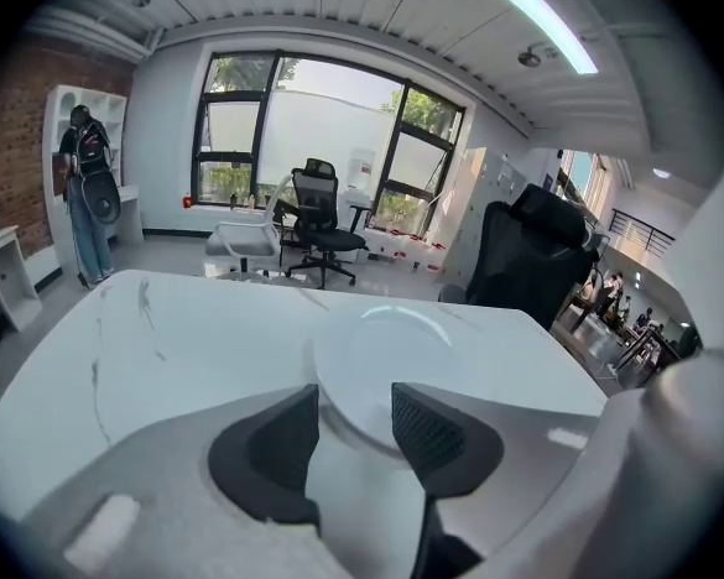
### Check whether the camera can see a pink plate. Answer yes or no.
no

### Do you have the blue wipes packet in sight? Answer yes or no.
no

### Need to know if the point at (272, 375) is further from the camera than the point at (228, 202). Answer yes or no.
no

